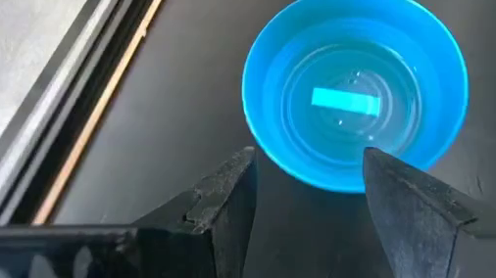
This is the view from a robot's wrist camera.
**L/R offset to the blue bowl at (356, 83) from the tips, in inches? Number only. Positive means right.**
+1.5

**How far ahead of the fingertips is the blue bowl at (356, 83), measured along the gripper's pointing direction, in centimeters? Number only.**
10.8

